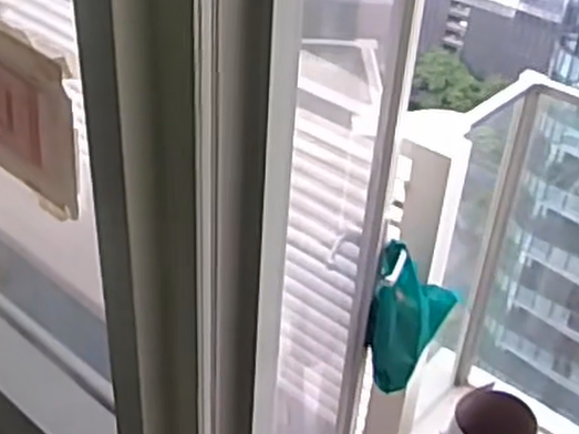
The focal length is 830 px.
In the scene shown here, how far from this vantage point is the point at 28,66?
91.1cm

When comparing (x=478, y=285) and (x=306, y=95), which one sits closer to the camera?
(x=306, y=95)

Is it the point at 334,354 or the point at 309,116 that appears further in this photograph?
the point at 334,354

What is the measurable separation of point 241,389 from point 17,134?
409mm

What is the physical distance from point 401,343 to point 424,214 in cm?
27.8

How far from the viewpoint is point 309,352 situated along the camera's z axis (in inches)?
88.84

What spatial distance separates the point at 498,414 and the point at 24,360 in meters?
1.10

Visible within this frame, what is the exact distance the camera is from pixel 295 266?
6.918ft

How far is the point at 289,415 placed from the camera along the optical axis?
2421mm

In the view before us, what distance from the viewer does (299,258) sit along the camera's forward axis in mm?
2091

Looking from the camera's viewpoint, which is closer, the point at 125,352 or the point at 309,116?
the point at 125,352

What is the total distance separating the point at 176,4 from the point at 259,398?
52.9 cm

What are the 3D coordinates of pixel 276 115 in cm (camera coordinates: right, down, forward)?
(-1.2, -9.5, 77.4)

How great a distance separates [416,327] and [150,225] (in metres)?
1.04

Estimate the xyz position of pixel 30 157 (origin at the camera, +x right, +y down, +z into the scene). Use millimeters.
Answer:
(-313, -72, 988)

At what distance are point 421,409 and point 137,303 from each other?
1.86 m

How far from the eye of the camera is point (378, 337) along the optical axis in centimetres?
172.6

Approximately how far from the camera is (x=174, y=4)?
66.7cm

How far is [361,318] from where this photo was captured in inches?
68.17

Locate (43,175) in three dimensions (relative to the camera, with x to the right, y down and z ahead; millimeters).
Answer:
(-297, -50, 990)

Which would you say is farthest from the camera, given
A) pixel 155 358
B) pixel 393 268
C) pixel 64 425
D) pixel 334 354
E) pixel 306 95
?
pixel 334 354

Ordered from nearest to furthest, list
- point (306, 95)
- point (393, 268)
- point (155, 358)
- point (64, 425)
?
1. point (155, 358)
2. point (64, 425)
3. point (393, 268)
4. point (306, 95)

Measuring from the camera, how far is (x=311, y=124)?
1852mm
